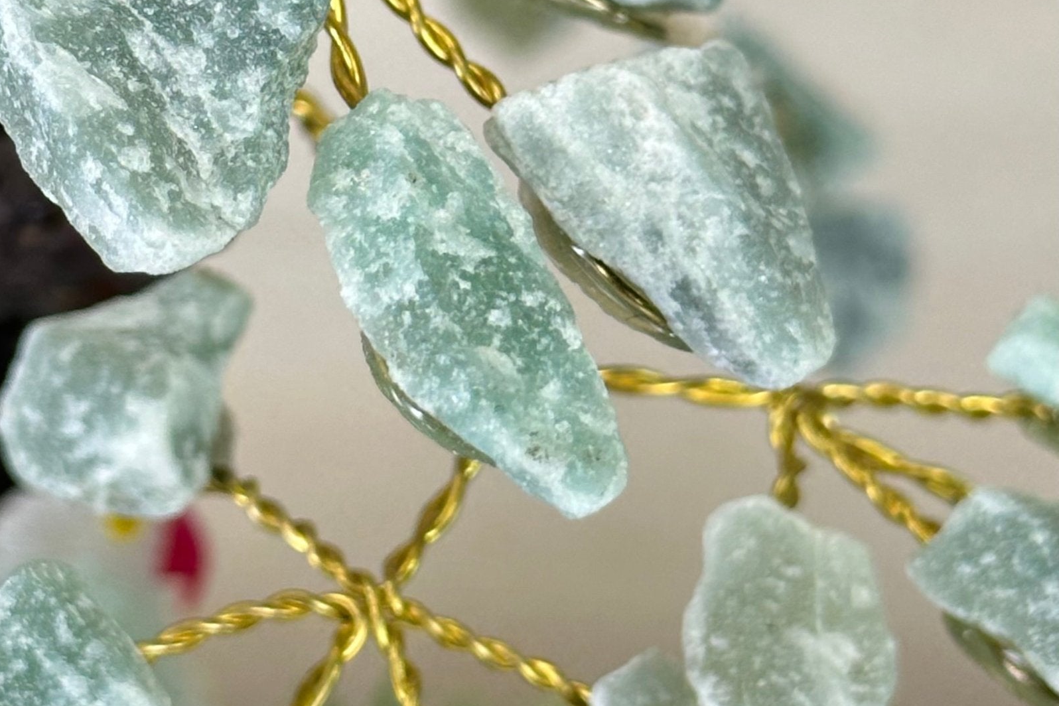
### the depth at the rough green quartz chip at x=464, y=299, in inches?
3.1 inches

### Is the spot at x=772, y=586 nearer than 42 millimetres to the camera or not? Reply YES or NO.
NO

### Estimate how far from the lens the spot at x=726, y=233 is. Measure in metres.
0.080 metres

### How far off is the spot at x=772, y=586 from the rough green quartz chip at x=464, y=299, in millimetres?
21 millimetres

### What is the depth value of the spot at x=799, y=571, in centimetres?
9.3 centimetres

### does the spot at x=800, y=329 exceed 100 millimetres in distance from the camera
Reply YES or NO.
NO

